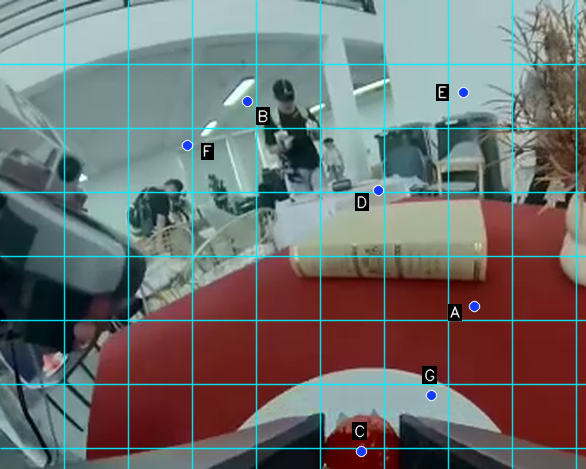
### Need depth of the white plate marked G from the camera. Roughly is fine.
0.1 m

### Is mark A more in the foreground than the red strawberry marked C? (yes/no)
No

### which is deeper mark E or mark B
Mark B

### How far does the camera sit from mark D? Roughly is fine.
1.5 m

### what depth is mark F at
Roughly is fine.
5.0 m

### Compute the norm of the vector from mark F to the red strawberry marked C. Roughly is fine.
5.6 m

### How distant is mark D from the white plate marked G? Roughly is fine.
1.5 m

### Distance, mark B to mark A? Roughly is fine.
5.5 m

